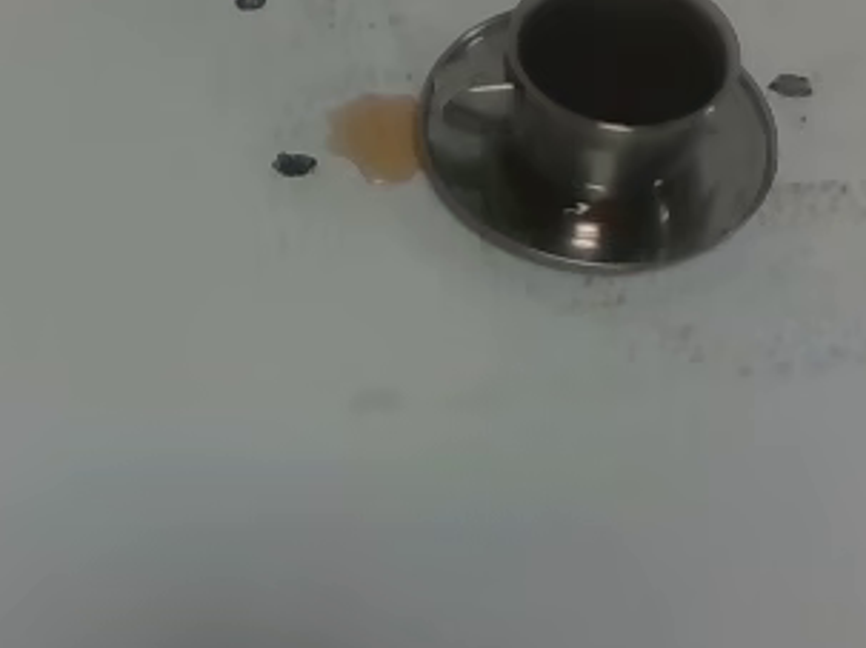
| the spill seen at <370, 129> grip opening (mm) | 23 |
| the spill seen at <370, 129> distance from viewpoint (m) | 0.463 |
